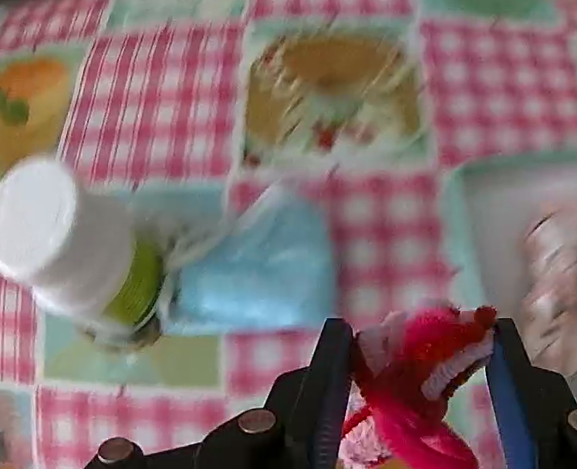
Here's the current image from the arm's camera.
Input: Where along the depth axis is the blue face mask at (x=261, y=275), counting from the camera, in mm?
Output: The depth is 231 mm.
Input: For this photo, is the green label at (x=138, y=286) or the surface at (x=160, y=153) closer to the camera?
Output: Looks like the green label at (x=138, y=286).
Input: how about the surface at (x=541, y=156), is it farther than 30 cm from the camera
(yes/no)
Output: No
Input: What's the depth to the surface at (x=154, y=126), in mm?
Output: The depth is 295 mm.
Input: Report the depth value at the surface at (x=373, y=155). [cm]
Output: The surface at (x=373, y=155) sits about 27.5 cm away.
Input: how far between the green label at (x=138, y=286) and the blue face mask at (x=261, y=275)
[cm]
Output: Around 6.1 cm, point to point.
